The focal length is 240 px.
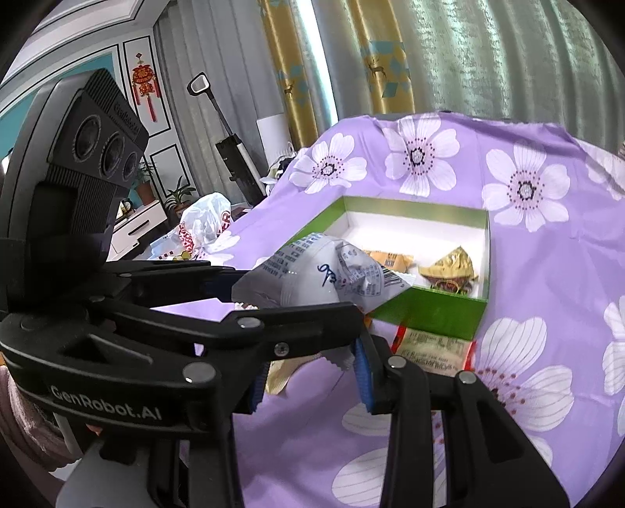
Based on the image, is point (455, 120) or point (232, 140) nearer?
point (455, 120)

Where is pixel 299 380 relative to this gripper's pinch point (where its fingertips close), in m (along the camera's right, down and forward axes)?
(-0.017, 0.096, 0.101)

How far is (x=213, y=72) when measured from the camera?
1.277 metres

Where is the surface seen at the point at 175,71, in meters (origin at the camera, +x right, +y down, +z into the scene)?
(-1.282, -1.709, 1.453)

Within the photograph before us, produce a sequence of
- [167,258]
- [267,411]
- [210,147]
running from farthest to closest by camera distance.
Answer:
[210,147] → [167,258] → [267,411]

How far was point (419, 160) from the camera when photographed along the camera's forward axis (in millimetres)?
541

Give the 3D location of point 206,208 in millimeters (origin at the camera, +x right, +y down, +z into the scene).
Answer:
(-415, -181, 855)

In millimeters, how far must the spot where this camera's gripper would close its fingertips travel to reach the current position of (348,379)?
132

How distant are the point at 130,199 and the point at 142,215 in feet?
0.930

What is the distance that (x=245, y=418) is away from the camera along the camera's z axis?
0.196m

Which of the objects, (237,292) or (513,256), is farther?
(513,256)

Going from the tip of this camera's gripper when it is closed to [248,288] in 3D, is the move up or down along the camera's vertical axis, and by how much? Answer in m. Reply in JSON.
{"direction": "up", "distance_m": 0.020}

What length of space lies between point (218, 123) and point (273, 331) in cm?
200.7

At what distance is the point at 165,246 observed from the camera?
0.921 metres

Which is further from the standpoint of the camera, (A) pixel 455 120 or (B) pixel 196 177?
(B) pixel 196 177

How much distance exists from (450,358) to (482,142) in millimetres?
507

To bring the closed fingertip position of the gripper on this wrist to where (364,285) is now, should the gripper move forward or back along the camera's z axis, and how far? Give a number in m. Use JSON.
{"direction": "back", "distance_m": 0.020}

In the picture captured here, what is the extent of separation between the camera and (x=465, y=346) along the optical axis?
0.203 m

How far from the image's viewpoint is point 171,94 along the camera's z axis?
65.42 inches

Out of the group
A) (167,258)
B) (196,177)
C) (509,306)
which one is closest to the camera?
(509,306)

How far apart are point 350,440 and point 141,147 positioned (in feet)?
0.880

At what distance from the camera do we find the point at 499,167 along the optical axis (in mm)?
402

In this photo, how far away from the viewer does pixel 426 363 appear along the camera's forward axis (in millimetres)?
198

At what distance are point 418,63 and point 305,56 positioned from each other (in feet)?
1.781

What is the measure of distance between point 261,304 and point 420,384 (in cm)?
8.2

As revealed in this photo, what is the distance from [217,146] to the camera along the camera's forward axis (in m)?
1.269

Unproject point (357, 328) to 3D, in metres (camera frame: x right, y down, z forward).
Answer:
(0.017, 0.028, 0.088)
